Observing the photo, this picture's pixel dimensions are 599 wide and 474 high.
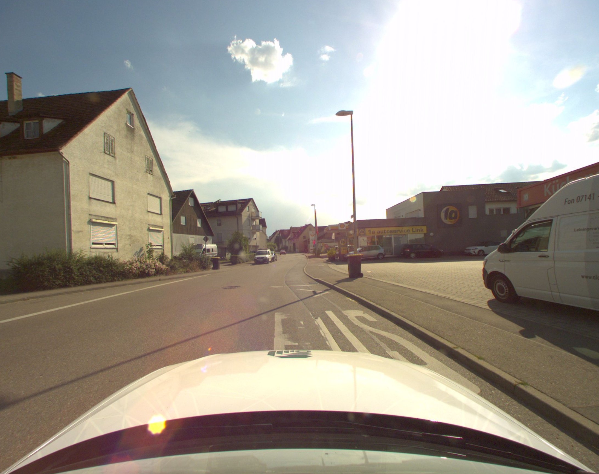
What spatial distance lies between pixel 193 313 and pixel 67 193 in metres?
12.0

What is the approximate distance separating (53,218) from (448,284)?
1780 cm

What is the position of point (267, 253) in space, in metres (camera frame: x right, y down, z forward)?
(-4.36, 2.24, 34.55)

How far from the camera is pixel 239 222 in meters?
51.4

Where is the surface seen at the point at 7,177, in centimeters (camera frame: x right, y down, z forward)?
(-1499, -299, 1296)

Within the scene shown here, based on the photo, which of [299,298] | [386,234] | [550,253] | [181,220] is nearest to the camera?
[550,253]

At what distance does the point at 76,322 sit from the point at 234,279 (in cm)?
870

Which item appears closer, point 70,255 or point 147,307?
point 147,307

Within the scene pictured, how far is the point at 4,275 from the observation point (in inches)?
502

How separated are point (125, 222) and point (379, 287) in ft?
54.4

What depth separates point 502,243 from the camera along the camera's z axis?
592cm

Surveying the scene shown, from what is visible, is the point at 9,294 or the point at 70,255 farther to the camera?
the point at 70,255

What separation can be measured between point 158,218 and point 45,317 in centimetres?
1589

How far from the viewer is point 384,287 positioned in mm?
9043

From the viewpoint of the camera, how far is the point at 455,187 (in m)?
36.5

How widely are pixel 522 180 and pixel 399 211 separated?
1660 cm

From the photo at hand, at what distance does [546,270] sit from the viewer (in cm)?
518

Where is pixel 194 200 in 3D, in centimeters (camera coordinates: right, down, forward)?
(-1518, -508, 3770)

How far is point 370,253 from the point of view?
27.5 metres

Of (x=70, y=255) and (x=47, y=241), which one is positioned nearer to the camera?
(x=70, y=255)

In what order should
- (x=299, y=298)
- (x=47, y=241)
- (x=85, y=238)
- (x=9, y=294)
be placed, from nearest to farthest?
(x=299, y=298), (x=9, y=294), (x=47, y=241), (x=85, y=238)

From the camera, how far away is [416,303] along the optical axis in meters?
6.45

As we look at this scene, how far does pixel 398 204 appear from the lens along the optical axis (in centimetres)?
3749
